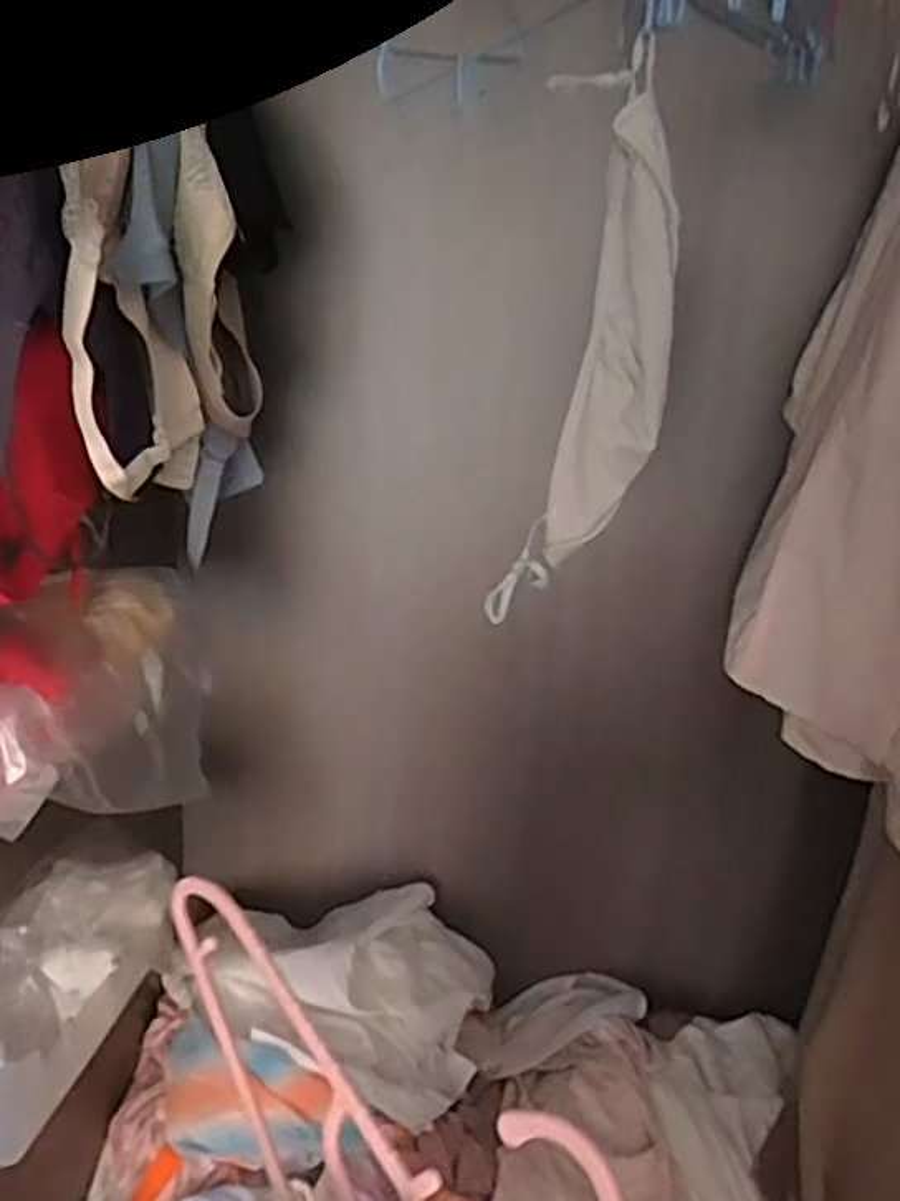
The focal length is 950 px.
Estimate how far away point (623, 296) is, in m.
0.510
